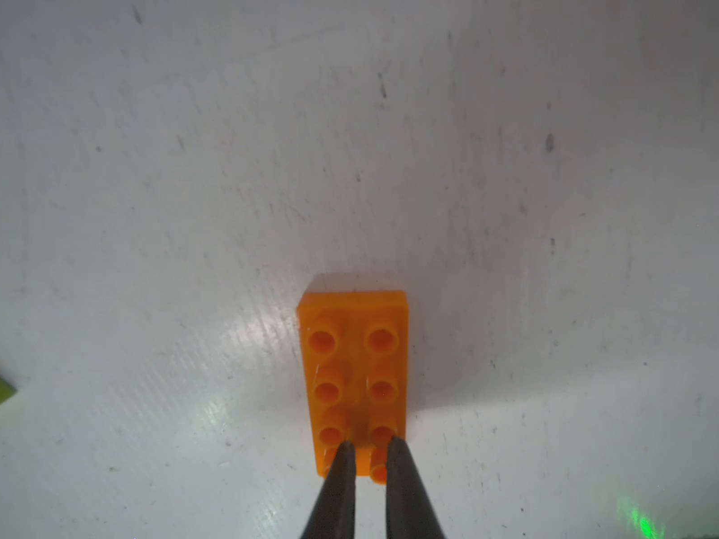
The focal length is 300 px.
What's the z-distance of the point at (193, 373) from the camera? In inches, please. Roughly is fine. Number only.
4

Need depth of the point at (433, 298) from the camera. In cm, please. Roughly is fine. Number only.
9

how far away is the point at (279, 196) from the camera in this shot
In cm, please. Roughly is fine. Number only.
8

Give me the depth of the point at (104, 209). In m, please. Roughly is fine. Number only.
0.08

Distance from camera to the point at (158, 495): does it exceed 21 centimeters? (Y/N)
N

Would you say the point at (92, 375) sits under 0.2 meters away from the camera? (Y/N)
Y

